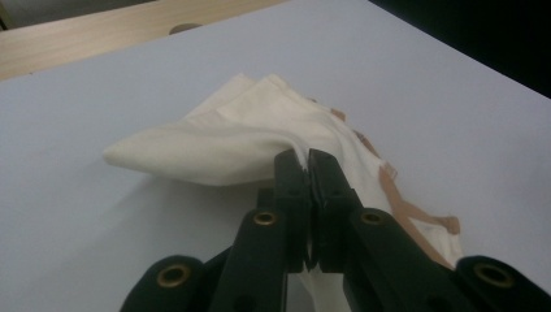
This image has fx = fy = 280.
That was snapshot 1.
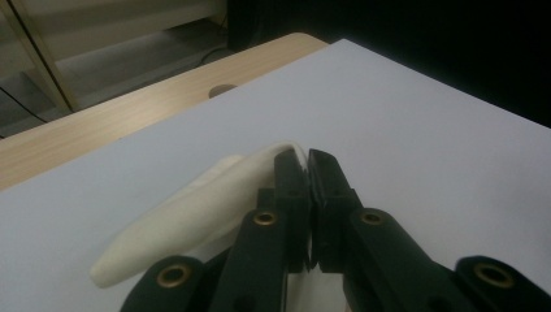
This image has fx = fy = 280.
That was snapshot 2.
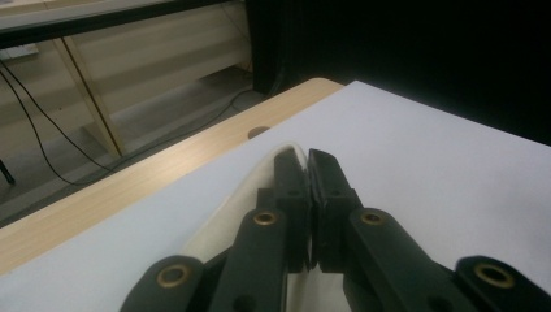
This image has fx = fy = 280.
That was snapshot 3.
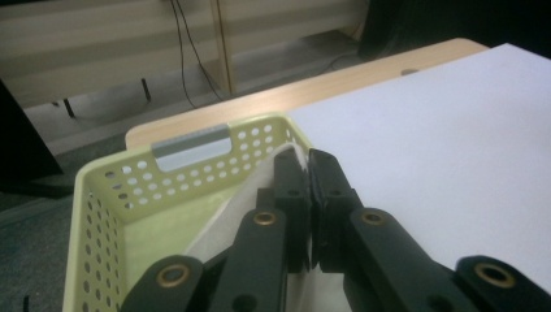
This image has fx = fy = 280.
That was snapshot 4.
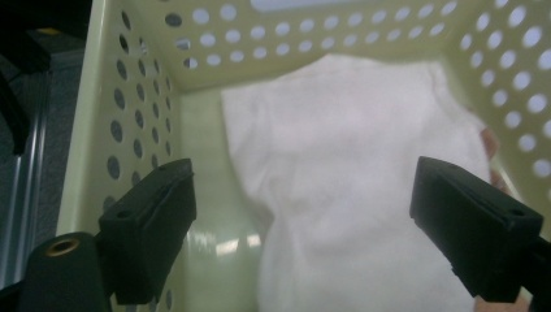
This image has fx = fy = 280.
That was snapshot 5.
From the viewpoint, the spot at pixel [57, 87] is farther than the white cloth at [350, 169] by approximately 0.84 m.
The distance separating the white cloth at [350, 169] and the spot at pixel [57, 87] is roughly 1.20 m.
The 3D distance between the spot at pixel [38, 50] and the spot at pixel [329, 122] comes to 1.27 m.
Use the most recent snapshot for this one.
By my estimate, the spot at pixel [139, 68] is 0.13 m from the camera.
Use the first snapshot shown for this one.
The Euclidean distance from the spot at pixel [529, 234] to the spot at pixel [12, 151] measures 0.35 m.
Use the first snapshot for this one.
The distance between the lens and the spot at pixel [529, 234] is 0.20 m.
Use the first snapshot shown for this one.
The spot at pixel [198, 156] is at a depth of 0.14 m.
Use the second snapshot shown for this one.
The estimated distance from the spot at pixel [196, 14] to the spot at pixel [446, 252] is 1.64 m.
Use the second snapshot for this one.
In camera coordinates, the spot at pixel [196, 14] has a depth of 1.52 m.
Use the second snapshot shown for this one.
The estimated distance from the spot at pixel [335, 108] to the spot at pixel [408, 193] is 0.14 m.
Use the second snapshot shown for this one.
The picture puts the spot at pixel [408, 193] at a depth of 0.27 m.
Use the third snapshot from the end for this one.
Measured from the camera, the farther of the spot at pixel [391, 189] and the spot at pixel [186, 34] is the spot at pixel [186, 34].
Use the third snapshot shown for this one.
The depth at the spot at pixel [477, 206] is 0.33 m.
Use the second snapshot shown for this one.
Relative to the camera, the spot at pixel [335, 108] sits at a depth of 0.36 m.
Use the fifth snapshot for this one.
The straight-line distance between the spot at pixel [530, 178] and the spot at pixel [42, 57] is 1.36 m.
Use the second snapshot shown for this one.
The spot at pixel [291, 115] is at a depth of 0.34 m.
